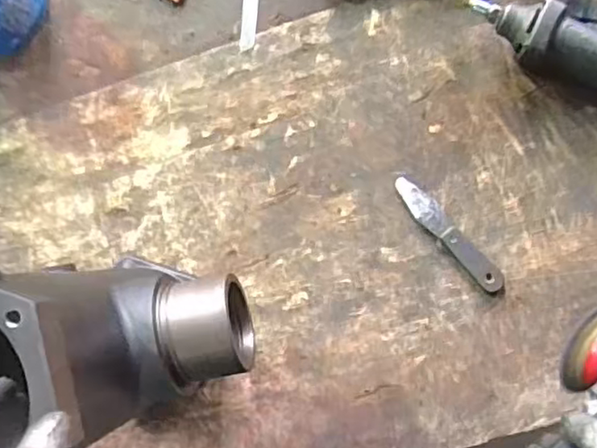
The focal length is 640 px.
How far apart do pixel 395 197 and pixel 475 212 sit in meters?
0.104

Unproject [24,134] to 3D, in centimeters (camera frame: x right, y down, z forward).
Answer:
(-36.2, -11.5, 89.2)

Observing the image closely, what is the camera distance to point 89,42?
0.890m

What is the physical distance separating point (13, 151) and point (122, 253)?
0.201 m

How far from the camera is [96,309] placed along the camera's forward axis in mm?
535

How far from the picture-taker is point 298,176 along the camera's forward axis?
843 millimetres

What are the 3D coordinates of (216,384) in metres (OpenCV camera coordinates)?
(-0.109, 0.215, 0.841)

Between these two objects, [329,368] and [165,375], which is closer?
[165,375]

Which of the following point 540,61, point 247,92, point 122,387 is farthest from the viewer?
point 247,92

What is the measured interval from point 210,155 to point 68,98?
0.665 ft

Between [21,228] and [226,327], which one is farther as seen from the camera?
[21,228]

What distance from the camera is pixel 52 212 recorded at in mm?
885

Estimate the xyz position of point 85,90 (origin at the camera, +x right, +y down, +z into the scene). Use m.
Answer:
(-0.277, -0.170, 0.882)

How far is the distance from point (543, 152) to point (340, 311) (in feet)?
1.070

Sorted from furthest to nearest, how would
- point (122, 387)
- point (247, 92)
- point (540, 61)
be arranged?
1. point (247, 92)
2. point (540, 61)
3. point (122, 387)

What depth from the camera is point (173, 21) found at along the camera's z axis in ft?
2.868

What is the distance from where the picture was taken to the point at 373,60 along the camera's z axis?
0.840 metres

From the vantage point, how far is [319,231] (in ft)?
2.743

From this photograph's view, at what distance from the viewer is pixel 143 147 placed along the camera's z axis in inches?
34.13

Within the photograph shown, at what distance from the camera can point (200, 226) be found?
0.856 m

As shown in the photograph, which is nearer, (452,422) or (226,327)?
(226,327)

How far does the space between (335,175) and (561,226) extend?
29.3 centimetres

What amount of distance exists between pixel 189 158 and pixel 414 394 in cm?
42.3
